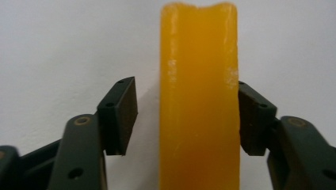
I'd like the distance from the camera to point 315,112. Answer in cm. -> roughly 12.9 cm
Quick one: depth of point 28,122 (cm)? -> roughly 12.8 cm
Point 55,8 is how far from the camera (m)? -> roughly 0.134 m
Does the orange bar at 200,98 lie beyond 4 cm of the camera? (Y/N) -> Y
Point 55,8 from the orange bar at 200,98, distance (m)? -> roughly 0.139 m
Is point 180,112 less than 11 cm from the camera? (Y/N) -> Y
